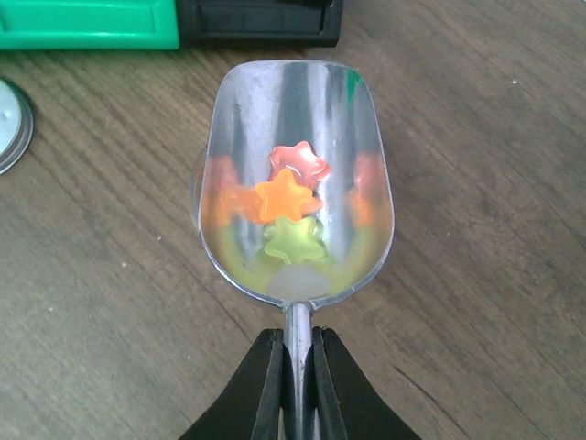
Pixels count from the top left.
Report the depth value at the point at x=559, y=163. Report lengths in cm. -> 32.4 centimeters
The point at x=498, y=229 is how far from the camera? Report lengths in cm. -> 29.2 centimeters
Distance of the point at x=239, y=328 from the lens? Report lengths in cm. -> 23.4 centimeters
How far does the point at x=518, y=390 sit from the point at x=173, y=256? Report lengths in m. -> 0.264 meters
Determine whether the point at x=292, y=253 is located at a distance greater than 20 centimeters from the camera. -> no
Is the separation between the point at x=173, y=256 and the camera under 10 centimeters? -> no
